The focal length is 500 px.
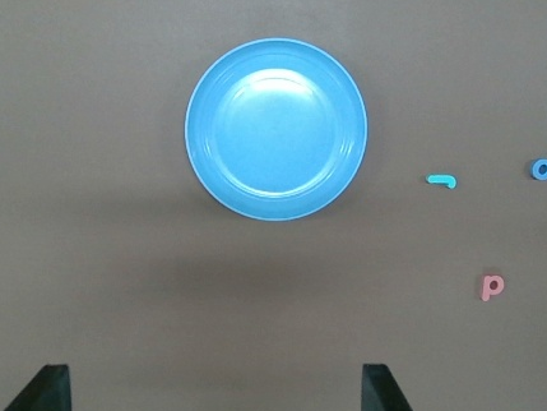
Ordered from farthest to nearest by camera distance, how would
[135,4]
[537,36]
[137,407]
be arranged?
[137,407], [537,36], [135,4]

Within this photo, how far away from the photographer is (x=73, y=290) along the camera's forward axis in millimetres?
582

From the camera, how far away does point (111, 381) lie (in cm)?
60.9

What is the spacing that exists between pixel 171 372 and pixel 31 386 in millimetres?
506

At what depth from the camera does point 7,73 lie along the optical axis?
1.727 feet

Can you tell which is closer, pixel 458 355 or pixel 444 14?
pixel 444 14

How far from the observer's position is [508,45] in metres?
0.55

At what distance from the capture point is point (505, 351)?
2.072 ft

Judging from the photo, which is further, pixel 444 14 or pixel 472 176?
pixel 472 176

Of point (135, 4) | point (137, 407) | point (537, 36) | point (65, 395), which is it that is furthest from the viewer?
point (137, 407)

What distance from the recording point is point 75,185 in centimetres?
55.7

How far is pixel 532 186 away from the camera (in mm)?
589

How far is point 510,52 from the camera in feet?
1.82

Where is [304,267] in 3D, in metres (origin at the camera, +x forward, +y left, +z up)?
(0.593, -0.035, -0.073)

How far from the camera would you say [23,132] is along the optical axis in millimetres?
541

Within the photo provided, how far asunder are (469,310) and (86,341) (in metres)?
0.47

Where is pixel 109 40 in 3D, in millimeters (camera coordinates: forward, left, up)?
(526, 181, 181)

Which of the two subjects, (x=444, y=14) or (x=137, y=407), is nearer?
(x=444, y=14)

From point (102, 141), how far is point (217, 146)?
0.13 metres

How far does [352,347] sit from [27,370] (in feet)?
1.32

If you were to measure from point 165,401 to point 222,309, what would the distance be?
143 mm

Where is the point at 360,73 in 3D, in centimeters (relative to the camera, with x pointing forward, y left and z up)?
(55.0, -9.6, 14.7)

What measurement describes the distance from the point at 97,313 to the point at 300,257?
0.25 meters
